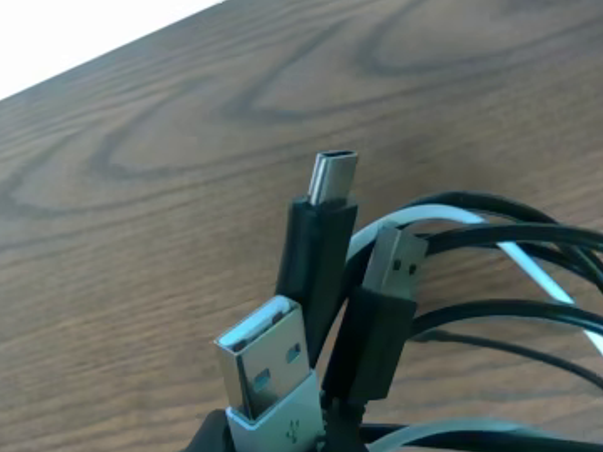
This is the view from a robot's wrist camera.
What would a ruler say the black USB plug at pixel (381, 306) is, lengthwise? 0.035 m
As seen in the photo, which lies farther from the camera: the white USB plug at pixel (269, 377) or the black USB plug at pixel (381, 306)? The black USB plug
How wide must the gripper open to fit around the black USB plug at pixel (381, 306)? 0.013 m
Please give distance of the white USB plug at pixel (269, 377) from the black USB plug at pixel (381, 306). 0.035 m
